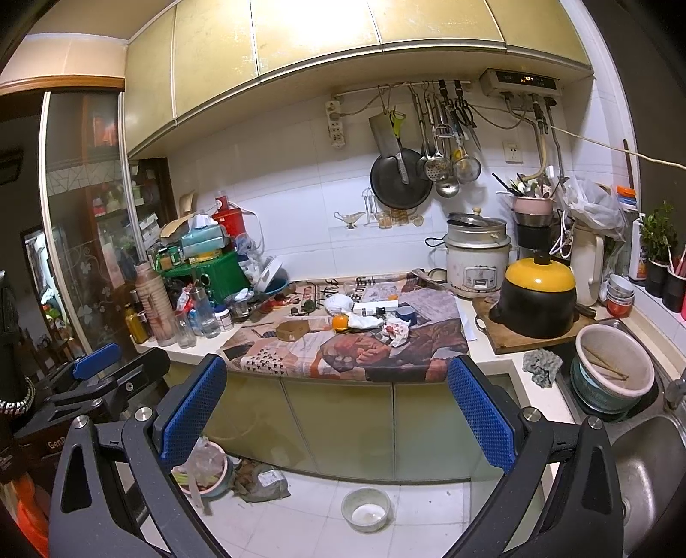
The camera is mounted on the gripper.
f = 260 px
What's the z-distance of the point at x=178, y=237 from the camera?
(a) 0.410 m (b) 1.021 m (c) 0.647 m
b
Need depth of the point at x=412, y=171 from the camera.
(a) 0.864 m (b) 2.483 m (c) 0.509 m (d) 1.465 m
a
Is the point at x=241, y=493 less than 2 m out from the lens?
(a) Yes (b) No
a
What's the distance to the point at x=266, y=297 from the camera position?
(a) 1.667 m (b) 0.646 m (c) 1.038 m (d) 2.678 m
c
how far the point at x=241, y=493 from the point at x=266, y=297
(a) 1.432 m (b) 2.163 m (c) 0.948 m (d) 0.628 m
c
